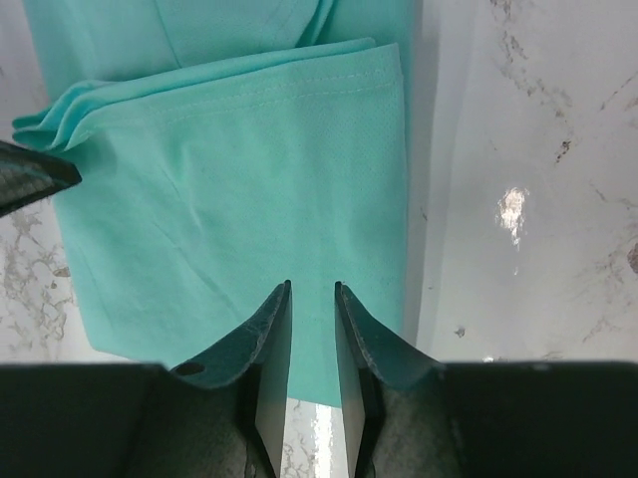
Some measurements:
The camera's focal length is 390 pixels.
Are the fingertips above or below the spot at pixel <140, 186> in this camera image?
below
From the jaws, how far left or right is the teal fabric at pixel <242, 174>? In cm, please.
3.5 centimetres left
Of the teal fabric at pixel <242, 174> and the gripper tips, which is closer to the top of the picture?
the teal fabric at pixel <242, 174>
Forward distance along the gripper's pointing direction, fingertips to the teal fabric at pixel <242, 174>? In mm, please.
70 millimetres
